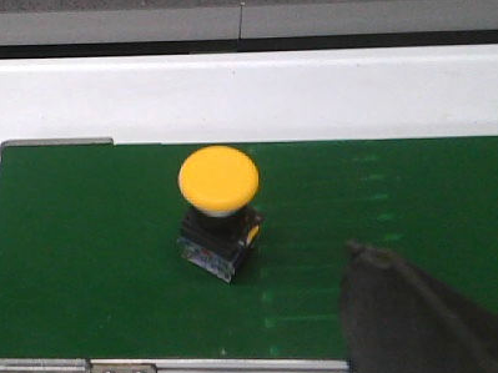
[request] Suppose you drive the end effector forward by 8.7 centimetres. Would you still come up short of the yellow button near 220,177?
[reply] Yes.
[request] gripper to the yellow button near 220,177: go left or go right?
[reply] Right.
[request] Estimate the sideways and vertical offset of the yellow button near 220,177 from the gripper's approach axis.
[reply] 3.4 centimetres to the right / 4.8 centimetres down.
